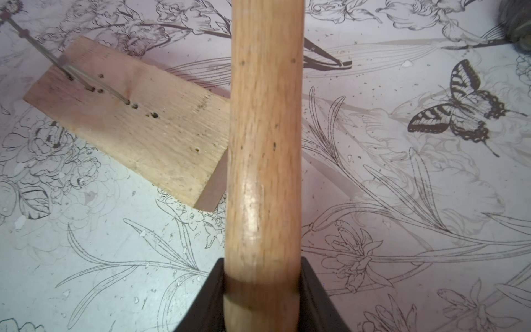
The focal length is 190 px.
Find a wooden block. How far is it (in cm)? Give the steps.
Pixel: (168, 139)
Opposite edges: (115, 158), (169, 73)
Size in the image = √((169 - 115)² + (158 - 73)²) = 101 px
Actual size ≈ 7.8 cm
Distance from the camera = focal length · actual size / size in the image = 190 · 7.8 / 101 = 14.7 cm
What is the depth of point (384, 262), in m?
0.14
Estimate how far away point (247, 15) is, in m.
0.08
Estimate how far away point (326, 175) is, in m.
0.16
